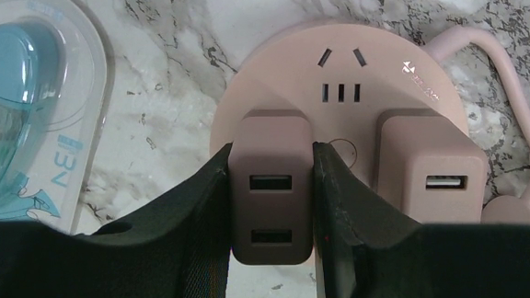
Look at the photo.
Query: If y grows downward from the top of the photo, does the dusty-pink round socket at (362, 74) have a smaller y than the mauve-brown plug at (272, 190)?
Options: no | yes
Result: yes
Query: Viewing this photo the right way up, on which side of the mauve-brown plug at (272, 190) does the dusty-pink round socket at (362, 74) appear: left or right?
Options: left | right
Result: right
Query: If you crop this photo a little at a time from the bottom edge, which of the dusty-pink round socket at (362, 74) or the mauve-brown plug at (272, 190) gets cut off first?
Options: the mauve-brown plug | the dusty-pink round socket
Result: the mauve-brown plug
